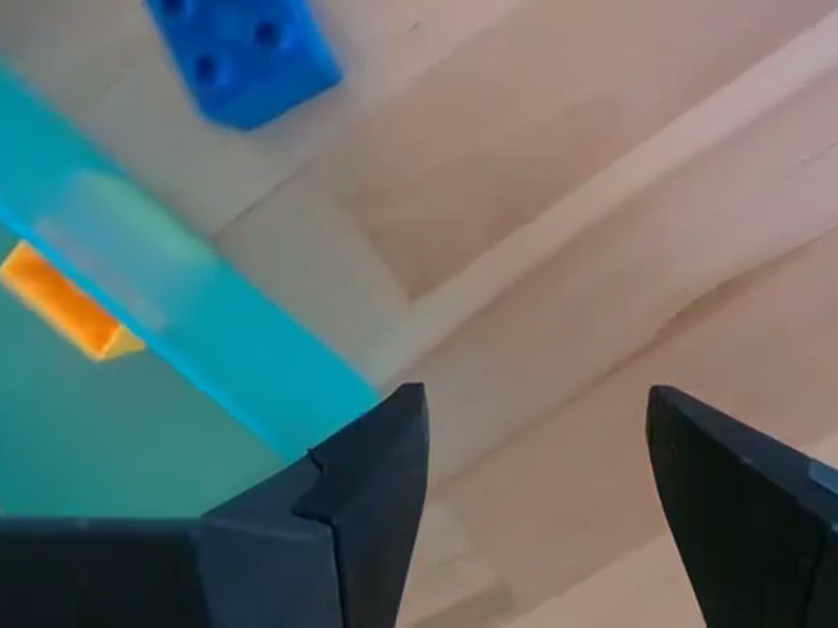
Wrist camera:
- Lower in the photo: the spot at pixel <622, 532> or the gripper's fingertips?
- the spot at pixel <622, 532>
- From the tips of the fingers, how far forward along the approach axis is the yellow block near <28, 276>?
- 4.6 cm
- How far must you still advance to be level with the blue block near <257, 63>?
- 4.7 cm
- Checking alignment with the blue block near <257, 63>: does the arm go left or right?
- left
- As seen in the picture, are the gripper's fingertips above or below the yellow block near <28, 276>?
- below
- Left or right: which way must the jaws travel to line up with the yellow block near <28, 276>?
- left
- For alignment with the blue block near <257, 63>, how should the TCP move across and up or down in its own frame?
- left: 6.3 cm / up: 6.7 cm
